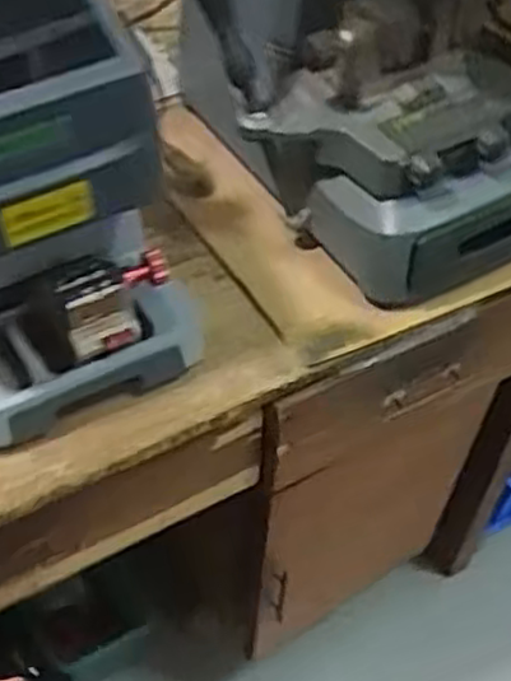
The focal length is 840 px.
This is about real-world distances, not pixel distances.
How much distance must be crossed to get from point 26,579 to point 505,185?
554 millimetres

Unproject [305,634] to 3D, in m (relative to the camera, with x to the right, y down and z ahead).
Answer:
(0.088, 0.503, 1.388)

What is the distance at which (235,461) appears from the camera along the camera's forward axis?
2.696 ft

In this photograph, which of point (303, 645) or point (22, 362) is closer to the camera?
point (22, 362)

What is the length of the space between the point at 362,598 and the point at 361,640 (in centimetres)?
7.4

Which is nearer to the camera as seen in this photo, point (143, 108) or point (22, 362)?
point (143, 108)

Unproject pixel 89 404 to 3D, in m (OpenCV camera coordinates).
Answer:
(-0.142, 0.055, 0.721)

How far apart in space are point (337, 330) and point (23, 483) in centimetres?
31.6

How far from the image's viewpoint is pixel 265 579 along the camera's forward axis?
1.008 metres

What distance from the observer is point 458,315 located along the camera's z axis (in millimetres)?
844

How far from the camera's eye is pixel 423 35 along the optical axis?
794 millimetres

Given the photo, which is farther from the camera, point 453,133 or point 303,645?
point 303,645

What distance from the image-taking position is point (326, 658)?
1370 mm

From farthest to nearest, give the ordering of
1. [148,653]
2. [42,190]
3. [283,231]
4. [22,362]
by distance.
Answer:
[148,653]
[283,231]
[22,362]
[42,190]

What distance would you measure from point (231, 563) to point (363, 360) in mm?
501

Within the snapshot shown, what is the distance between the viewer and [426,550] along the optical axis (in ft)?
4.310

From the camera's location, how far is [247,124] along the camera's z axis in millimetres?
801

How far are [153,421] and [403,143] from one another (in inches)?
12.76

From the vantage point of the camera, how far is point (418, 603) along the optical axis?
1.406 meters

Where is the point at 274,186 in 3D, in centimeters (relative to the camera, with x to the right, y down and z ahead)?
(1.7, -14.0, 86.7)

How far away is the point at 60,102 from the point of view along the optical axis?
59.2cm

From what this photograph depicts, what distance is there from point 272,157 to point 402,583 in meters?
0.863

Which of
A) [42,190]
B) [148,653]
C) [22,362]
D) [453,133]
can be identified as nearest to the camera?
[42,190]
